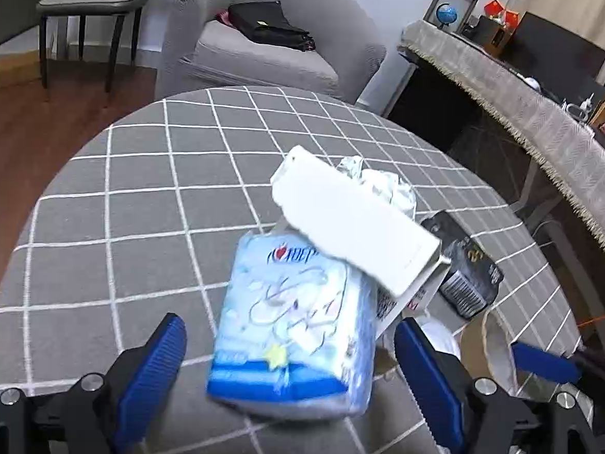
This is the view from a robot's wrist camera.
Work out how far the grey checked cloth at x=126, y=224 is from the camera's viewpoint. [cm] 14.3 centimetres
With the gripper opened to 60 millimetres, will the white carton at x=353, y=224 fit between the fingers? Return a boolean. true
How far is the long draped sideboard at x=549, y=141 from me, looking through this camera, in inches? 26.0 inches
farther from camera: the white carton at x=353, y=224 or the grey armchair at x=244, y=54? the grey armchair
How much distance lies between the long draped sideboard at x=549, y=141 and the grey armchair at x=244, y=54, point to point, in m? 0.958 metres
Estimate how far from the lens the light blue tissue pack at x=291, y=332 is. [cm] 10.0 centimetres
